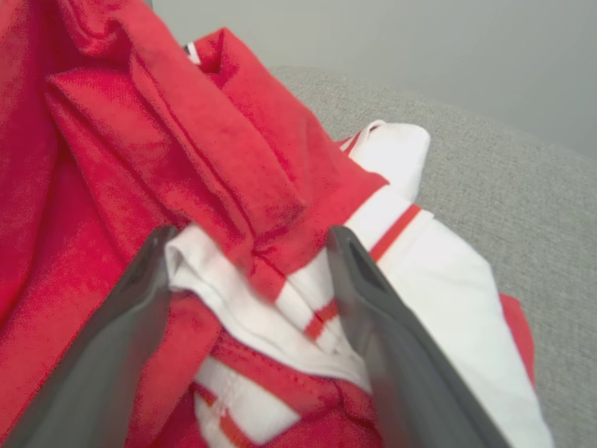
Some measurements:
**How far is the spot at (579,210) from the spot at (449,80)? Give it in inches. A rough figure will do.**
Around 14 inches

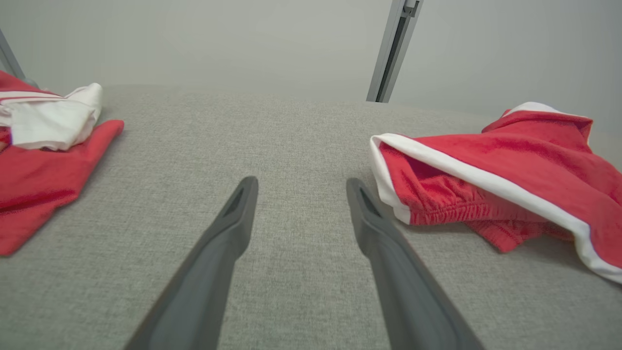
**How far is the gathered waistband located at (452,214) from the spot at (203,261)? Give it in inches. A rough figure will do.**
Around 6 inches

